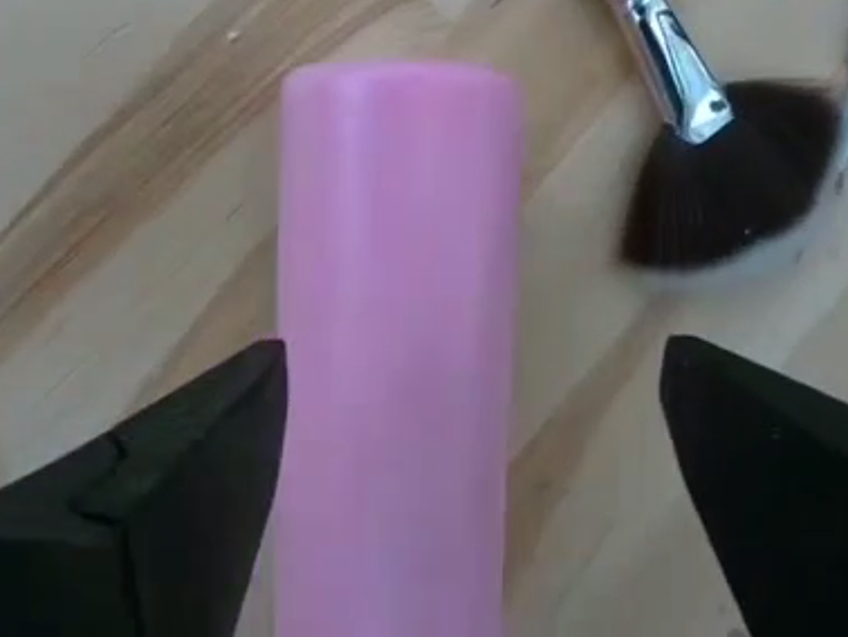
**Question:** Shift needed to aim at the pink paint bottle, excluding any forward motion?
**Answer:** left 0.5 inches, up 1.3 inches

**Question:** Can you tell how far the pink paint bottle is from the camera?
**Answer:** approximately 4.6 inches

